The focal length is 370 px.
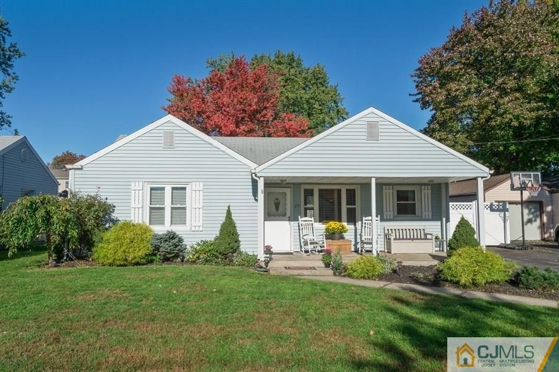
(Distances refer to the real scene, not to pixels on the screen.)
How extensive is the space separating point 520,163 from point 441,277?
20.2m

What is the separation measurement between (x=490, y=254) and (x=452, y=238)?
9.01ft

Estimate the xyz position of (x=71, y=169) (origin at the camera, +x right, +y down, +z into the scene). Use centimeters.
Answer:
(-614, -49, 1088)

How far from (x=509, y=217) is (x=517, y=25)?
1074 centimetres

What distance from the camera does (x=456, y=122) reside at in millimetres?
21250

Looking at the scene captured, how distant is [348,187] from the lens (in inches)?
504

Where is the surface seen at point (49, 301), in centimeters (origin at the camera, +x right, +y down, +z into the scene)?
(-354, 178, 568)

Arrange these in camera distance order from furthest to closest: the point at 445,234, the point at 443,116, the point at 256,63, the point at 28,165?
the point at 256,63 → the point at 443,116 → the point at 28,165 → the point at 445,234

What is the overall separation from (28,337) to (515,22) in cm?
2432

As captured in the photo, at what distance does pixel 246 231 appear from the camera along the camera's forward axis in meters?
11.3

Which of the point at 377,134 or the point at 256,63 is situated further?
the point at 256,63

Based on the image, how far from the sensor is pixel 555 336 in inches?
171

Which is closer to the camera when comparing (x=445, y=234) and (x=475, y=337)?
(x=475, y=337)

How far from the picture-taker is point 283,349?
3.91m

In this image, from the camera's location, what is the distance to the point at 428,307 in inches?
219

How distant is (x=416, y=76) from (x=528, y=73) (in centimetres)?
606

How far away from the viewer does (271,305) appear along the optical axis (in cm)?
554

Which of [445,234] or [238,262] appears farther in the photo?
[445,234]

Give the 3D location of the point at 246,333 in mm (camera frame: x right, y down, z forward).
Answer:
(-395, 1751, 4387)

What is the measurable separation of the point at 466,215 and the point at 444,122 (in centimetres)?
895

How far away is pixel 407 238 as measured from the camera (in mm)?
12180

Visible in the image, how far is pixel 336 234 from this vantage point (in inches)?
479

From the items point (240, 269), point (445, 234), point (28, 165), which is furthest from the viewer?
point (28, 165)
